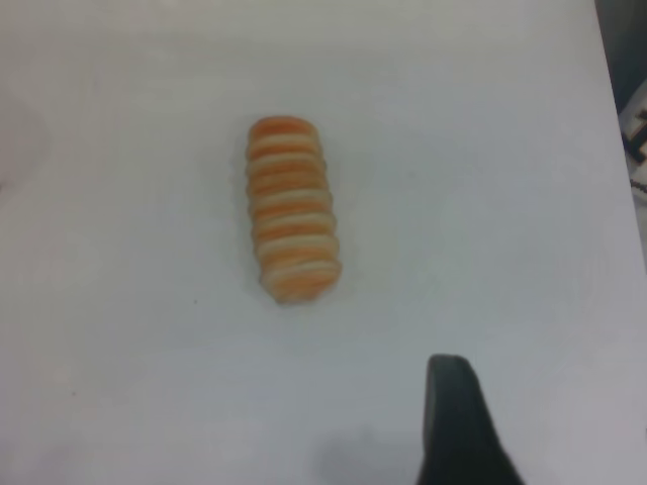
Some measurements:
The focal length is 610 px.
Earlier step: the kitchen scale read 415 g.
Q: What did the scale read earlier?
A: The scale read 415 g.
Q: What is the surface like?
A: A plain white tabletop
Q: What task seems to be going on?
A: The gripper seems to be about to pick up the bread-like item, or to have just put it down.
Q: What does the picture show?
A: An orange-brown, ridged object that looks like a piece of bread lies on a plain white surface, with a dark gripper finger at the bottom edge.
Q: Say the depth of the point at (x=347, y=40). Use a full sentence.
A: As far as I can tell, the point at (x=347, y=40) is 0.539 metres from the camera.
Q: Find the distance between the bread at (x=290, y=206) and the camera. Use a full sentence.
A: From where the picture was taken, the bread at (x=290, y=206) is about 0.442 metres away.
